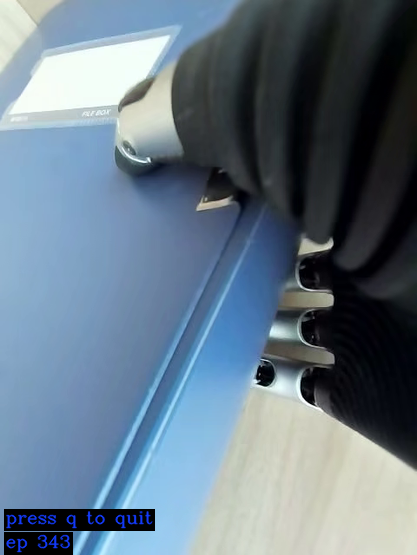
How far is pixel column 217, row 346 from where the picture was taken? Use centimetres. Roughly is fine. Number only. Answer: 7
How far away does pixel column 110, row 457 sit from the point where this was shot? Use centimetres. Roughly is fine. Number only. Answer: 6
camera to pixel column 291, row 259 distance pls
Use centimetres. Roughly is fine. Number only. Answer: 9
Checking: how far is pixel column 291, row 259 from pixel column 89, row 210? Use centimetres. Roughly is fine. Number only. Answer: 7
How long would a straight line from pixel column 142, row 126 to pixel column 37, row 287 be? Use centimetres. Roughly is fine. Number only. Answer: 7
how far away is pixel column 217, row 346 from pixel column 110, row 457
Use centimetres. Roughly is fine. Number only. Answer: 3
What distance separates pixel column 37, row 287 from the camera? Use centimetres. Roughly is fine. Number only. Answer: 10
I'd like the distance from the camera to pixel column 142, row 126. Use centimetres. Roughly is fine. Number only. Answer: 8
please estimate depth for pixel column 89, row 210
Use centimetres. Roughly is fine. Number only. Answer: 10
